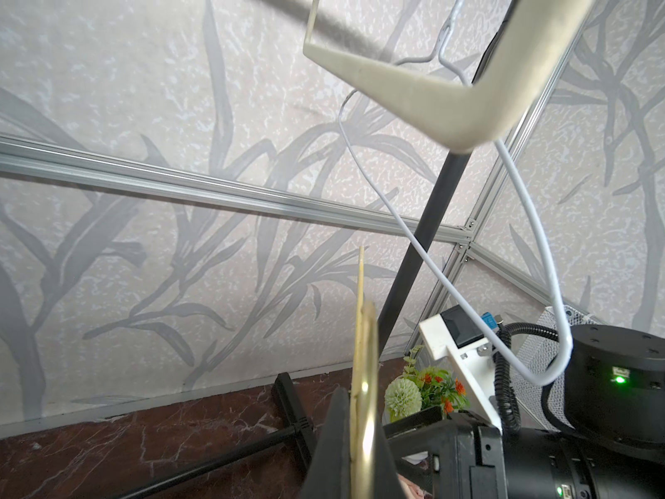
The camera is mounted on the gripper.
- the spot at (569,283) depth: 534 mm
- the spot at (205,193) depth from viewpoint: 400 mm
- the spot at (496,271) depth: 642 mm
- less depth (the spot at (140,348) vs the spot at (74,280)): the spot at (74,280)
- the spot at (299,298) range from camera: 605 mm
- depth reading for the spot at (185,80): 364 mm
